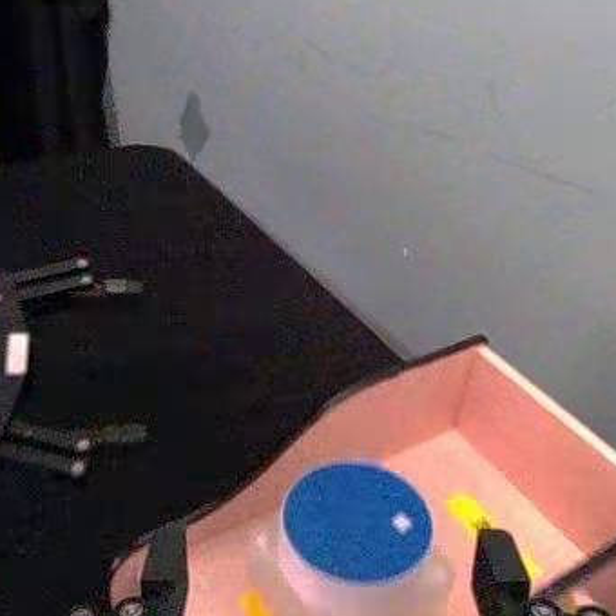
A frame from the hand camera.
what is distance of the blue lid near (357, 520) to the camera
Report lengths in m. 0.245 meters.
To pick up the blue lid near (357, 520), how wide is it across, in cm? 5.1 centimeters, roughly.
